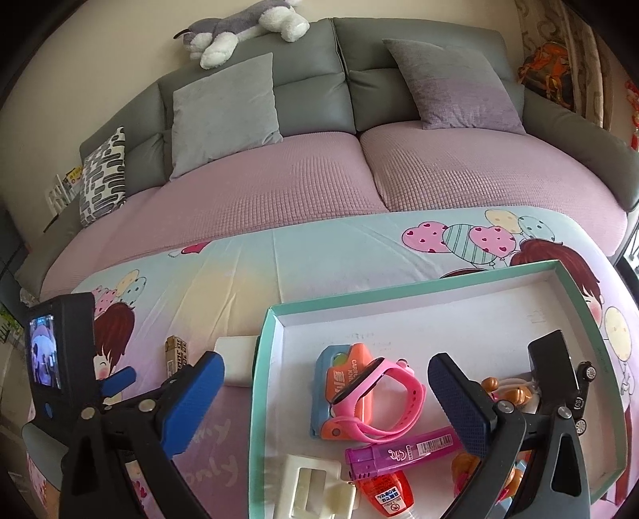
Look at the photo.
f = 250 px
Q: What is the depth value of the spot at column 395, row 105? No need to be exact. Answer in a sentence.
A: In this image, the depth of the spot at column 395, row 105 is roughly 624 mm.
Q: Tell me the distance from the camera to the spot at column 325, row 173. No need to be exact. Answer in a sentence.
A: From the lens, the spot at column 325, row 173 is about 445 mm away.
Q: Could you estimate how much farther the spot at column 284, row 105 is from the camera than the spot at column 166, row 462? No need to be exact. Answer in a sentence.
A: The range offset of the spot at column 284, row 105 beyond the spot at column 166, row 462 is 618 mm.
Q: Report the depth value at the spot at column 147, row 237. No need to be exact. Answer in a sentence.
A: In this image, the depth of the spot at column 147, row 237 is roughly 441 mm.
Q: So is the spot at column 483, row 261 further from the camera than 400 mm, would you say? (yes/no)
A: no
